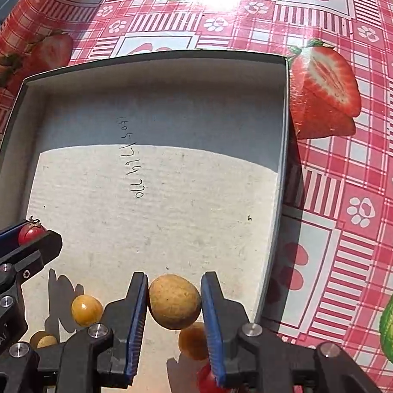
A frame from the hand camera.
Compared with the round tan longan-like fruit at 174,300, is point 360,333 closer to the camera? Nope
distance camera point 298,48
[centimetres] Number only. 16.5
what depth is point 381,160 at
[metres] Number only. 0.141
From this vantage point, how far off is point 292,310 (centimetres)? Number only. 13.9
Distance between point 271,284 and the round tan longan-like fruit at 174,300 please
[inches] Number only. 2.7
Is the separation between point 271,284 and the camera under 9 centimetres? Nope
